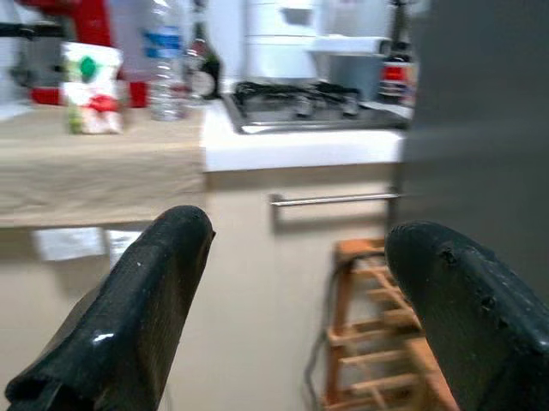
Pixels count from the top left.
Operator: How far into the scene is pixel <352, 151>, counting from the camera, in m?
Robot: 0.500 m
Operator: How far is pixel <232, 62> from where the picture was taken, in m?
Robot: 0.792 m
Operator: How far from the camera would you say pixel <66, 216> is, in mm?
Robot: 444 mm
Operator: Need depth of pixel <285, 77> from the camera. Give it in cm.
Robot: 82.4 cm
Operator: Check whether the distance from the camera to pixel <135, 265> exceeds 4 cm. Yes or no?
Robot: Yes
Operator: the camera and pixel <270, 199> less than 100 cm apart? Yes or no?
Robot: Yes
